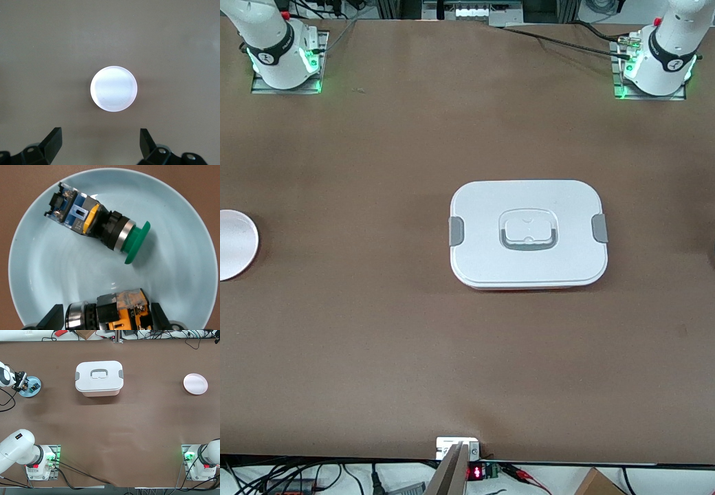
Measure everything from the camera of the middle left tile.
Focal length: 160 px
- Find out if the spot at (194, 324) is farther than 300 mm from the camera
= No
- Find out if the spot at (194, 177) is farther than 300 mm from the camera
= No
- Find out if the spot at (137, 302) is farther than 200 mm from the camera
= No
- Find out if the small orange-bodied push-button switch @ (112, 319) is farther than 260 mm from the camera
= No
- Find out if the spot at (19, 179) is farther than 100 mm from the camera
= Yes
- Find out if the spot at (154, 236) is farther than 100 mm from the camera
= Yes
